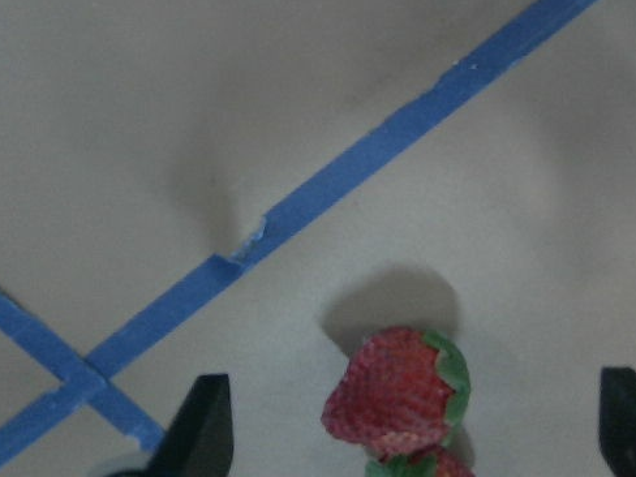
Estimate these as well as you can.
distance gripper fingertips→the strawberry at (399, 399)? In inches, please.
0.4 in
